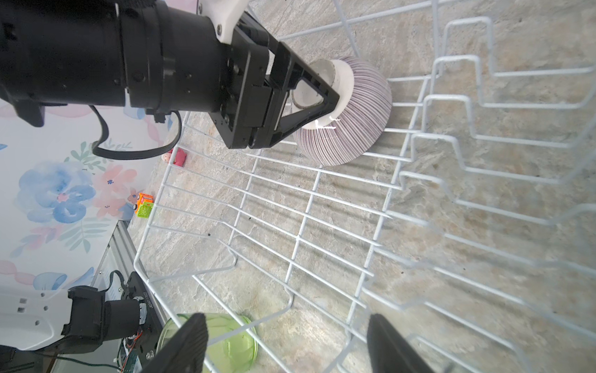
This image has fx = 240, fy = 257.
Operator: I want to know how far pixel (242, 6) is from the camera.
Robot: 14.5 centimeters.
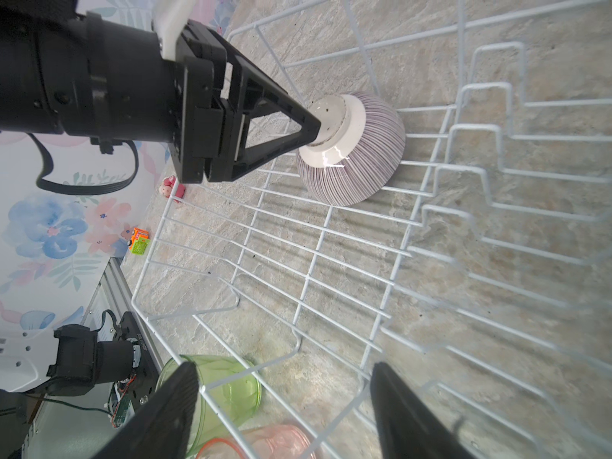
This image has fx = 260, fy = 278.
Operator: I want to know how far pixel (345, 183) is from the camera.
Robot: 24.4 centimeters.
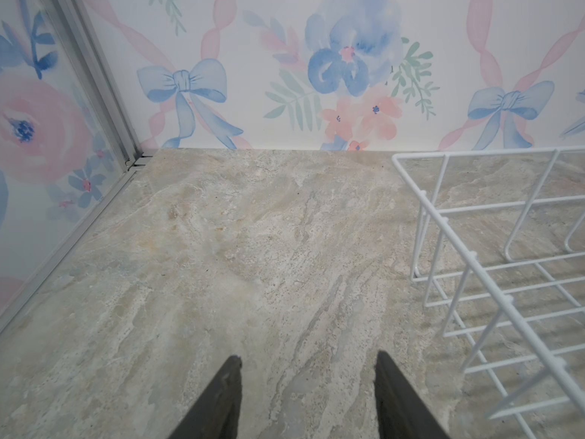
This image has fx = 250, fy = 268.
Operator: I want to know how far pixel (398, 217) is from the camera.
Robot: 32.3 centimeters.
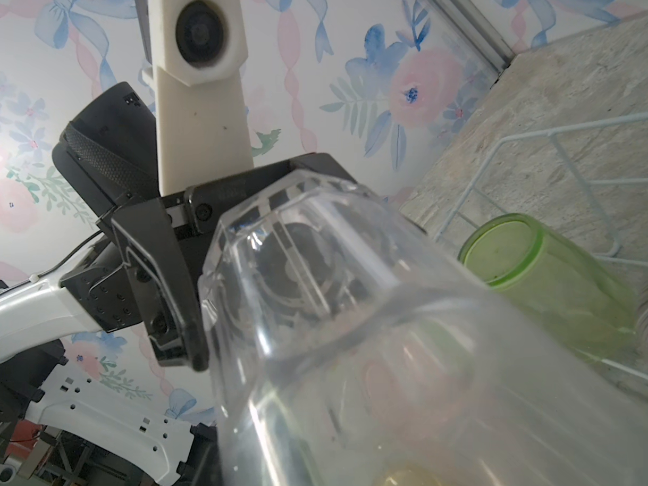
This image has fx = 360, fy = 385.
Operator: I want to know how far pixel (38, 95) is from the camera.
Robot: 53.9 centimeters.
